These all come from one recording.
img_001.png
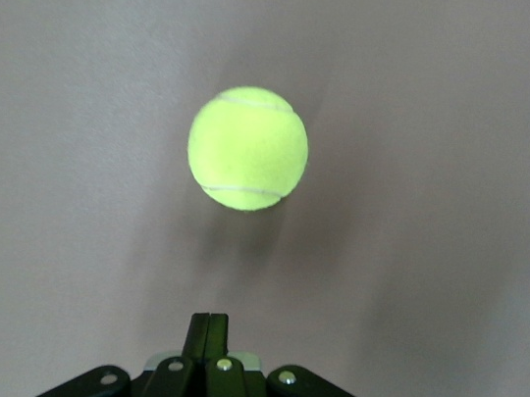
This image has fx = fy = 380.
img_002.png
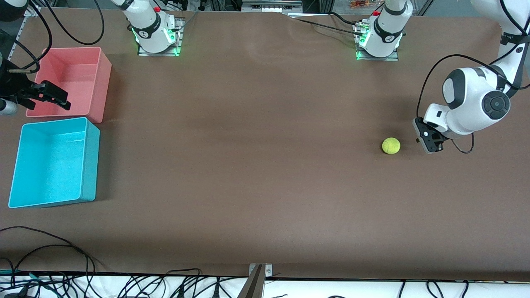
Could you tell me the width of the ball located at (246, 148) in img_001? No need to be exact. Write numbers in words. six centimetres
